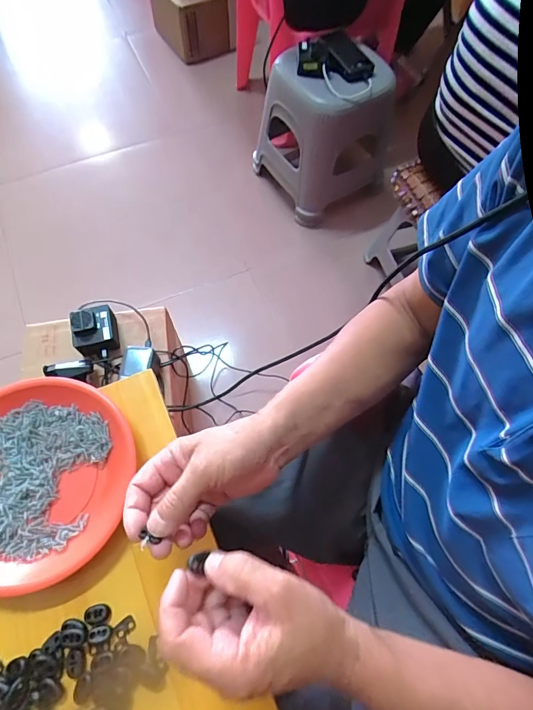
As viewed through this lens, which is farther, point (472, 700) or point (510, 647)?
point (510, 647)

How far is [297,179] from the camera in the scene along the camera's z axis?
41.60 inches

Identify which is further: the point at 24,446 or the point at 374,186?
the point at 374,186

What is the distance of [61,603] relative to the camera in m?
0.36

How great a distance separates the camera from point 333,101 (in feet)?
3.03

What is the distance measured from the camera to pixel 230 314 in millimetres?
1085

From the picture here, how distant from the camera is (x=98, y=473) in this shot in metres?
0.40

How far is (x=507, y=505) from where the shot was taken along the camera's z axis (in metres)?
0.28

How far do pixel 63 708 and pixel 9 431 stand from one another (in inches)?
9.76

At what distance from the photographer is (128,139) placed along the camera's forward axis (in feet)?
6.37

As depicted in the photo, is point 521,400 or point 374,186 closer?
point 521,400

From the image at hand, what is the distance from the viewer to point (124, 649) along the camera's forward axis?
0.34m

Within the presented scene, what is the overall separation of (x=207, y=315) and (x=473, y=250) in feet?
2.72

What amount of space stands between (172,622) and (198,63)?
1.77m

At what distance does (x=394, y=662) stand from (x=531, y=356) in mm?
225

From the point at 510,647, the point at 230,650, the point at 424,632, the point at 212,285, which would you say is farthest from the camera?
the point at 212,285

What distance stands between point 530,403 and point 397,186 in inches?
29.58

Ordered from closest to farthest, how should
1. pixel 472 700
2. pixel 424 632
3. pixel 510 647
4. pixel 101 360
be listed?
pixel 472 700 < pixel 510 647 < pixel 424 632 < pixel 101 360

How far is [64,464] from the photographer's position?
0.40 metres

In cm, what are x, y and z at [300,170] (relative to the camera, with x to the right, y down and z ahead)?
(8.9, -48.2, 102.6)

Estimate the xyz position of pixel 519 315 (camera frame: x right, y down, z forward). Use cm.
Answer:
(16.3, -2.5, 25.4)

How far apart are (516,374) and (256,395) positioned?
2.230ft

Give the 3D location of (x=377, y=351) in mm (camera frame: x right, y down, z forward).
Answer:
(112, -3, 399)
